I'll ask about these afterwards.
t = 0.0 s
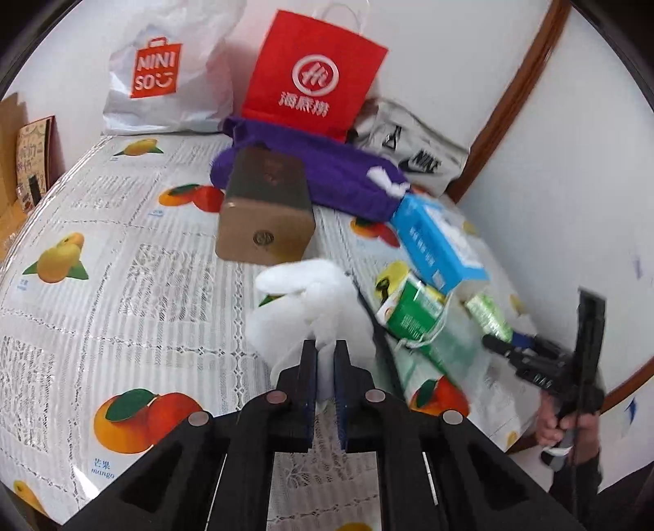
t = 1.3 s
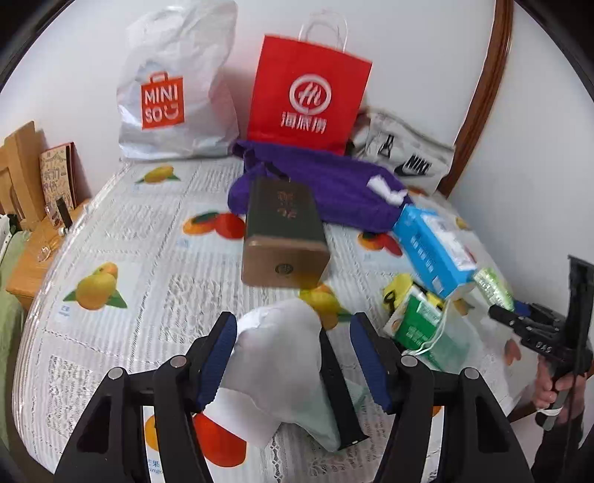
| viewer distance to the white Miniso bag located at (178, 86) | 25 cm |
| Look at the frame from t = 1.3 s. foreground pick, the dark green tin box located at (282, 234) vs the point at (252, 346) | The point at (252, 346) |
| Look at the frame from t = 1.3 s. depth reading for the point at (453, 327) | 22 cm |
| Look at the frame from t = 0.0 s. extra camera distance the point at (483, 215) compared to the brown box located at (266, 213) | 50 cm |
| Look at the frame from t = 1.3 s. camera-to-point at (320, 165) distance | 47 cm |
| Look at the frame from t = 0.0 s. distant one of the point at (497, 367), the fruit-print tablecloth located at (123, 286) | The point at (497, 367) |
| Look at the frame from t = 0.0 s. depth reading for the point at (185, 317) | 17 cm |
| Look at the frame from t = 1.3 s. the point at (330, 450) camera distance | 13 cm |
